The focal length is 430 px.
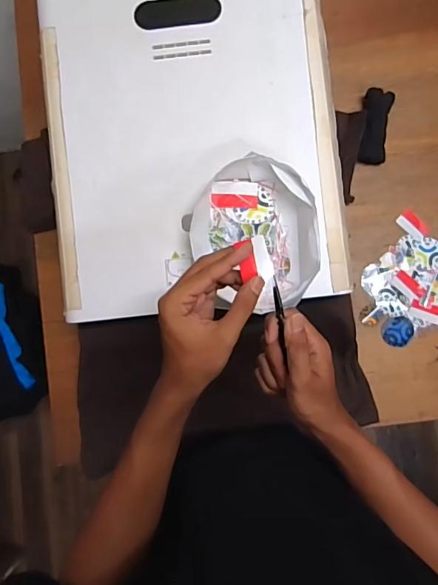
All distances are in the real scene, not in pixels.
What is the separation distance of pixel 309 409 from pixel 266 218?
0.895ft

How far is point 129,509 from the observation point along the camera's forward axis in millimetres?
409

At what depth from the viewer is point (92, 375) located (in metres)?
0.690

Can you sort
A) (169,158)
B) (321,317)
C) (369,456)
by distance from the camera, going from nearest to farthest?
(369,456)
(169,158)
(321,317)

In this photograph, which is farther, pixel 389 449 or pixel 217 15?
pixel 389 449

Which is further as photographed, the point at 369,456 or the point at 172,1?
the point at 172,1

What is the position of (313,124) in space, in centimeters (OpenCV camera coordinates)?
(13.1, -23.5, 59.9)

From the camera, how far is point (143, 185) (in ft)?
1.963

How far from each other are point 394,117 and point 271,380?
56.7 cm

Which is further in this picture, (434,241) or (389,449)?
(389,449)

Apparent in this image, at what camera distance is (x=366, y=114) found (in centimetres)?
74.9

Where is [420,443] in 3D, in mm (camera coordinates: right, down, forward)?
(695, 519, 1483)

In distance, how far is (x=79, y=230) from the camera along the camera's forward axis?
0.601 m

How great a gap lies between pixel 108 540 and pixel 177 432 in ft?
0.379

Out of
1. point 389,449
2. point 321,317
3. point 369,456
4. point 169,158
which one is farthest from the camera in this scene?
point 389,449

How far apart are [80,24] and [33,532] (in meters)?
1.556

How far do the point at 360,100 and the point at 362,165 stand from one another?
4.68 inches

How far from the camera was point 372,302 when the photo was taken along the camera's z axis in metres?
0.749

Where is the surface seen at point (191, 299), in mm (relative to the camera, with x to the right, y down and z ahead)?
(-25, 6, 394)

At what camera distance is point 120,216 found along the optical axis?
0.599 meters

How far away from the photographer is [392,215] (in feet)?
2.511

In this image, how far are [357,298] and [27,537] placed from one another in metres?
1.429

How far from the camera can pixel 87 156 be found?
603 millimetres
